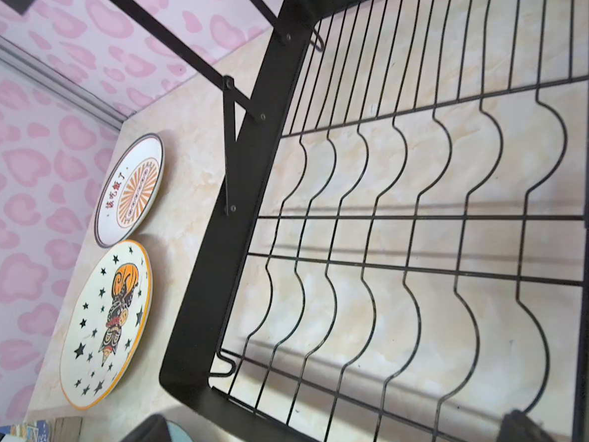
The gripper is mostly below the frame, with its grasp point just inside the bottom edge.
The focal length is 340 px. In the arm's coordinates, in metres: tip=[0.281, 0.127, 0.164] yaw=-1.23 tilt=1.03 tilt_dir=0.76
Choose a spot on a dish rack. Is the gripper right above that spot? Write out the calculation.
Dish rack: at (391, 307)
Going straight down, the gripper lands at: (465, 417)
Offset right in the image ~ -0.039 m
Offset up in the image ~ 0.069 m
Image right, in the arm's axes = (cos(yaw), sin(yaw)) = (cos(-1.23), sin(-1.23)) = (0.334, -0.942)
Image up, in the arm's axes = (-sin(yaw), cos(yaw)) = (0.942, 0.334)
Move = offset right * image right + offset up * image up = -0.039 * (0.334, -0.942) + 0.069 * (0.942, 0.334) = (0.052, 0.060) m
Target = tip + move = (0.281, 0.127) + (0.052, 0.060) = (0.333, 0.187) m
Length of the move = sqrt(0.052**2 + 0.060**2) = 0.079 m
Lined up (within 0.02 m)? 0.079 >= 0.02, so no
